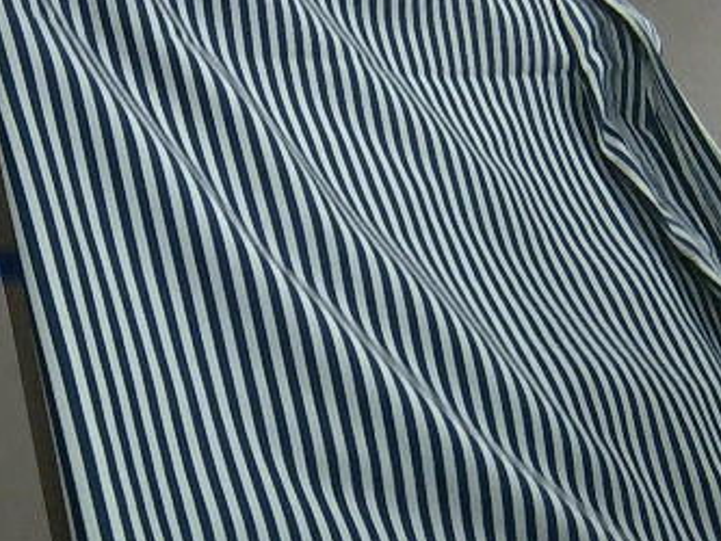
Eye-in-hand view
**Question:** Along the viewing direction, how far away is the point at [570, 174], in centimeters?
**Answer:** 42.7

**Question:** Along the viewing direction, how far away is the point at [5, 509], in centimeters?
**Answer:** 24.4

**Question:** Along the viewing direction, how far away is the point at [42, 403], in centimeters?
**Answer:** 26.1

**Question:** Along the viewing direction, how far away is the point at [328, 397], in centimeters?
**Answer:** 30.2

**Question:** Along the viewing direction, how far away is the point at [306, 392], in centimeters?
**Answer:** 29.9

